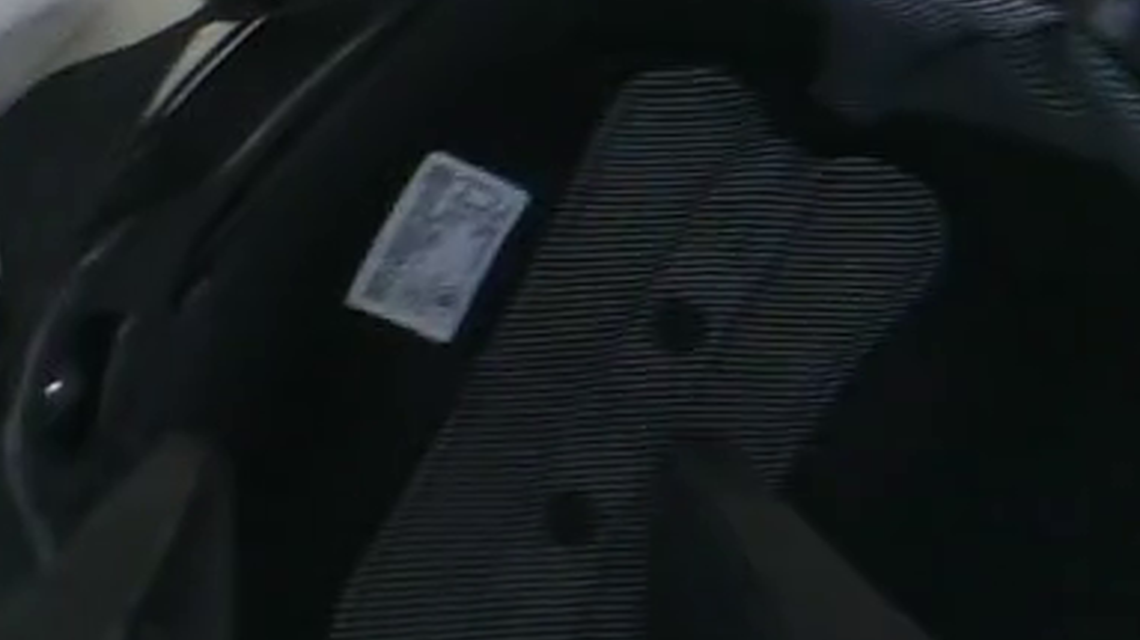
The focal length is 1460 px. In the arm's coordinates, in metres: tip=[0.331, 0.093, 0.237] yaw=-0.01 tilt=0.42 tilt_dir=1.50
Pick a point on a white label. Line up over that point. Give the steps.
White label: at (442, 245)
Where the gripper would land: (405, 353)
Error right in the image ~ 0.008 m
Error up in the image ~ 0.024 m
Image right, in the arm's axes = (cos(yaw), sin(yaw)) = (cos(-0.01), sin(-0.01)) = (1.000, -0.010)
Image up, in the arm's axes = (-sin(yaw), cos(yaw)) = (0.010, 1.000)
Move = error right * image right + error up * image up = 0.008 * (1.000, -0.010) + 0.024 * (0.010, 1.000) = (0.008, 0.024) m
Target = tip + move = (0.331, 0.093) + (0.008, 0.024) = (0.339, 0.117) m
Length of the move = sqrt(0.008**2 + 0.024**2) = 0.025 m
Lined up before moving (within 0.02 m)? 0.025 >= 0.02, so no
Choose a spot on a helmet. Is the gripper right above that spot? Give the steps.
Helmet: at (933, 272)
Where the gripper would land: (405, 353)
Error right in the image ~ 0.108 m
Error up in the image ~ 0.020 m
Image right, in the arm's axes = (cos(yaw), sin(yaw)) = (cos(-0.01), sin(-0.01)) = (1.000, -0.010)
Image up, in the arm's axes = (-sin(yaw), cos(yaw)) = (0.010, 1.000)
Move = error right * image right + error up * image up = 0.108 * (1.000, -0.010) + 0.020 * (0.010, 1.000) = (0.108, 0.019) m
Target = tip + move = (0.331, 0.093) + (0.108, 0.019) = (0.439, 0.112) m
Length of the move = sqrt(0.108**2 + 0.019**2) = 0.110 m
Lined up (within 0.02 m)? 0.110 >= 0.02, so no
